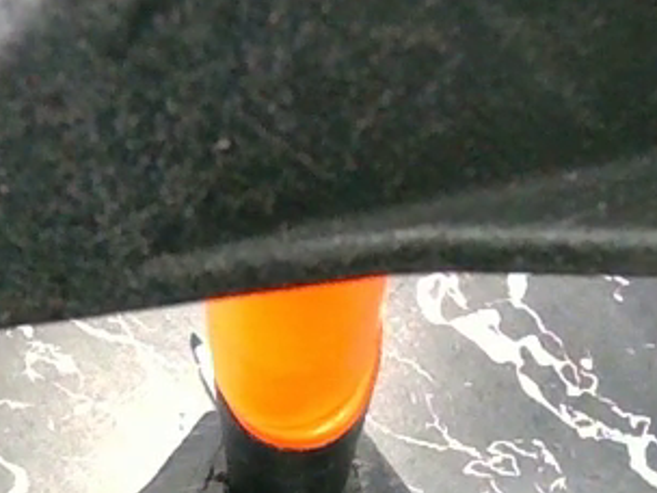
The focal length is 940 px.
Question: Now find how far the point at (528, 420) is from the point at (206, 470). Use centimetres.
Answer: 26.9 centimetres

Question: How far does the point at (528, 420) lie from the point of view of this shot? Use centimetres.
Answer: 36.5 centimetres

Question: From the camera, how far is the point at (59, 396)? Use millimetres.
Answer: 342 millimetres

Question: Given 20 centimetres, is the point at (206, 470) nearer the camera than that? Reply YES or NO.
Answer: YES

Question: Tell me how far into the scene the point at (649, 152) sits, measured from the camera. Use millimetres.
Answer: 57 millimetres

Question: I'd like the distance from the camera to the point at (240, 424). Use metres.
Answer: 0.093 metres

